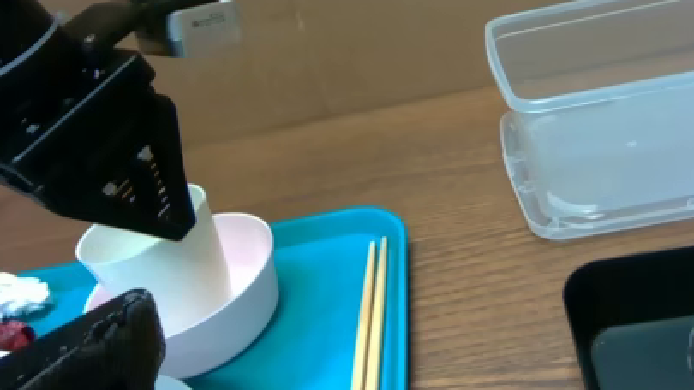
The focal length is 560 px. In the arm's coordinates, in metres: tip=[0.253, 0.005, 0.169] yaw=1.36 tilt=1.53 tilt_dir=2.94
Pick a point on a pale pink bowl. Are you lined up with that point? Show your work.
Pale pink bowl: at (209, 342)
Going straight down, the gripper lands: below the image
Error right in the image ~ -0.161 m
Error up in the image ~ 0.154 m
Image right, in the arm's axes = (cos(yaw), sin(yaw)) = (cos(1.36), sin(1.36)) = (0.209, 0.978)
Image up, in the arm's axes = (-sin(yaw), cos(yaw)) = (-0.978, 0.209)
Move = error right * image right + error up * image up = -0.161 * (0.209, 0.978) + 0.154 * (-0.978, 0.209) = (-0.184, -0.125) m
Goal = tip + move = (0.253, 0.005) + (-0.184, -0.125) = (0.069, -0.120) m
Distance to move = sqrt((-0.184)**2 + (-0.125)**2) = 0.222 m
Lined up (within 0.02 m)? 0.222 >= 0.02, so no
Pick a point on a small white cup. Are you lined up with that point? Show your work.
Small white cup: at (132, 259)
Going straight down, the gripper lands: below the image
Error right in the image ~ -0.188 m
Error up in the image ~ 0.166 m
Image right, in the arm's axes = (cos(yaw), sin(yaw)) = (cos(1.36), sin(1.36)) = (0.209, 0.978)
Image up, in the arm's axes = (-sin(yaw), cos(yaw)) = (-0.978, 0.209)
Move = error right * image right + error up * image up = -0.188 * (0.209, 0.978) + 0.166 * (-0.978, 0.209) = (-0.202, -0.149) m
Goal = tip + move = (0.253, 0.005) + (-0.202, -0.149) = (0.051, -0.144) m
Distance to move = sqrt((-0.202)**2 + (-0.149)**2) = 0.251 m
Lined up (within 0.02 m)? 0.251 >= 0.02, so no
